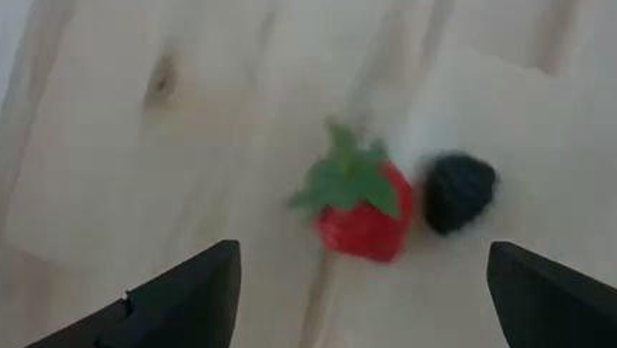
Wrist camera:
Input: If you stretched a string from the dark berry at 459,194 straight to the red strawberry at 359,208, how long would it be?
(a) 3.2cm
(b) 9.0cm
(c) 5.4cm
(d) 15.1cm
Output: a
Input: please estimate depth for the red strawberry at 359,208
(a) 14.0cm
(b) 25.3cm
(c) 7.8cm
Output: a
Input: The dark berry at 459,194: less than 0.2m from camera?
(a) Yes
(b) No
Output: a
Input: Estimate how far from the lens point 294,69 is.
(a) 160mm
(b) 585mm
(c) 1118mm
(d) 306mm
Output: a
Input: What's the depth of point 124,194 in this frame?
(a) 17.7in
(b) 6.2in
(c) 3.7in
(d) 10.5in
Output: b
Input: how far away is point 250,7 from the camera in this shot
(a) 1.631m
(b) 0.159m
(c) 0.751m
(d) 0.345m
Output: b
